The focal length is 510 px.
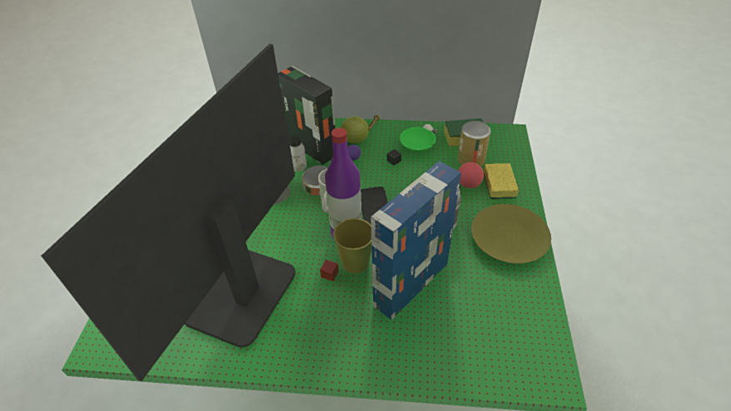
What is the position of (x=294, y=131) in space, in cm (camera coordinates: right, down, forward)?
(-19.7, -20.6, 140.9)

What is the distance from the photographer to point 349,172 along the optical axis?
1.06 metres

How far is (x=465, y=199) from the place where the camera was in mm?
1293

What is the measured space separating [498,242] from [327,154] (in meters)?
0.51

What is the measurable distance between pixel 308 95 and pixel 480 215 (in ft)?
1.68

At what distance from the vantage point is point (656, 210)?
6.929 feet

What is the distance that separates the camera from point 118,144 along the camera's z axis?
8.196 feet

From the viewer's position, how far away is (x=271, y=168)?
107.1 centimetres

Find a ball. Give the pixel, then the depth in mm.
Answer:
(471, 175), 1273 mm

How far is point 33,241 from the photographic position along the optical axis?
207.2 centimetres

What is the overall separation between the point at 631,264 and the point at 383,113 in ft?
3.63

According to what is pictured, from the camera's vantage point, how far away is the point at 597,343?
5.572ft

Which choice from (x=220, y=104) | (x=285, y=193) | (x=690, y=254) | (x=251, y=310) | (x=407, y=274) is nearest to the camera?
(x=220, y=104)

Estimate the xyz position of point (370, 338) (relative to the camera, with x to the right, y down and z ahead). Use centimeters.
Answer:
(0.9, 26.9, 102.6)

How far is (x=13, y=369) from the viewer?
168.4 cm

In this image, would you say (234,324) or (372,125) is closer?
(234,324)

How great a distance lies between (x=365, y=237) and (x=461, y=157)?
39.8cm

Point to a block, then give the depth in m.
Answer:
(394, 157), 1.370 m

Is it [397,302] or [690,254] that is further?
[690,254]

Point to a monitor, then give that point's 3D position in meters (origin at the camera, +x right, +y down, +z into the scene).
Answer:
(188, 229), at (-0.298, 0.040, 0.855)

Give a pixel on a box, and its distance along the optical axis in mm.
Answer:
(413, 238), 928 mm
